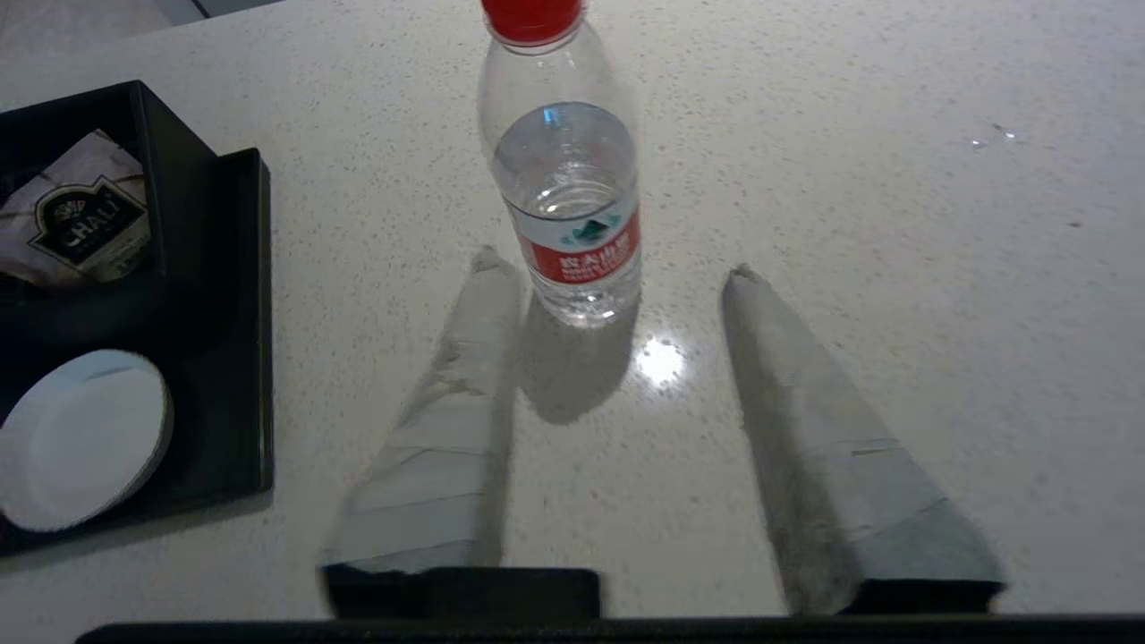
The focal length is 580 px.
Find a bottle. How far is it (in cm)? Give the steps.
Pixel: (567, 206)
Edges: (489, 167), (637, 160)
Apparent size = sqrt((637 - 489)^2 + (167 - 160)^2) = 148 px
True size ≈ 6.2 cm
Distance = focal length * true size / apparent size = 580 * 6.2 / 148 = 24.3 cm
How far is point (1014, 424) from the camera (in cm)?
30.4
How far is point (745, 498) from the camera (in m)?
0.302
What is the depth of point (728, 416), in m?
0.320
